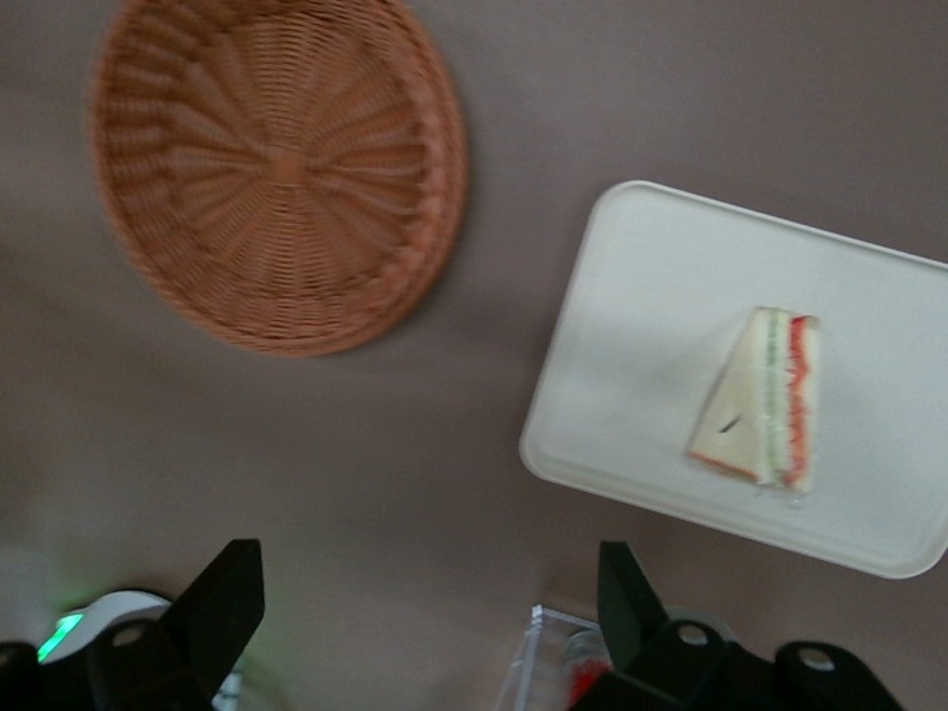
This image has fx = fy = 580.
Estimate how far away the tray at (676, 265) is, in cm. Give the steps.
True span ≈ 26.9 cm
Edge pixels: (724, 529), (809, 229)
Apparent span = √((809 − 724)² + (529 − 229)²) = 312 px
Distance = focal length × true span ÷ apparent span = 580 × 26.9 ÷ 312 = 50.0 cm
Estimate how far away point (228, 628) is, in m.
0.128
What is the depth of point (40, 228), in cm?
52.1
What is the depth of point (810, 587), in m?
0.531
